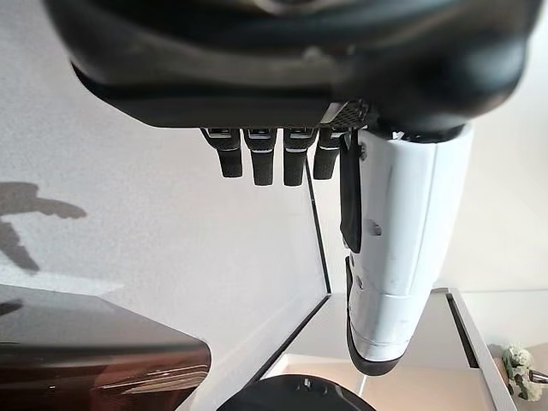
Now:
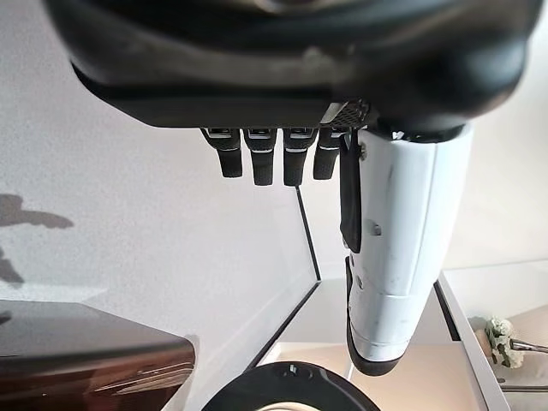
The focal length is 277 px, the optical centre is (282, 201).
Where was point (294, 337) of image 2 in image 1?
[302, 350]
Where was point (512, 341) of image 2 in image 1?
[531, 372]
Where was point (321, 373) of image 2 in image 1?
[336, 390]
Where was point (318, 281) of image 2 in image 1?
[328, 293]
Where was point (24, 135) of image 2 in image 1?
[59, 129]
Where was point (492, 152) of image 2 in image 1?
[517, 174]
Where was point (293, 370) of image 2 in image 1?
[307, 384]
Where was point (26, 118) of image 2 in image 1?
[62, 113]
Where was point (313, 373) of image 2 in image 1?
[328, 389]
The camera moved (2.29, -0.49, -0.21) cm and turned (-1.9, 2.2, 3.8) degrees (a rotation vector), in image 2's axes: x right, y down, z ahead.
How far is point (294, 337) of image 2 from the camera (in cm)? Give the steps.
Same point in image 1: (302, 350)
Lens distortion: small
Corrected for the turn = (302, 350) rotated by (1.9, -2.2, -3.8) degrees = (300, 337)
Parallax in x = 300 - 294 = 6 px, too small to triangulate
Estimated depth: about 98.4 cm
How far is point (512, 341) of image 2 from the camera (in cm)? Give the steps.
Same point in image 1: (531, 372)
Lens distortion: small
Corrected for the turn = (531, 372) rotated by (1.9, -2.2, -3.8) degrees = (518, 339)
Parallax in x = 518 - 512 = 6 px, too small to triangulate
Estimated depth: about 86.8 cm
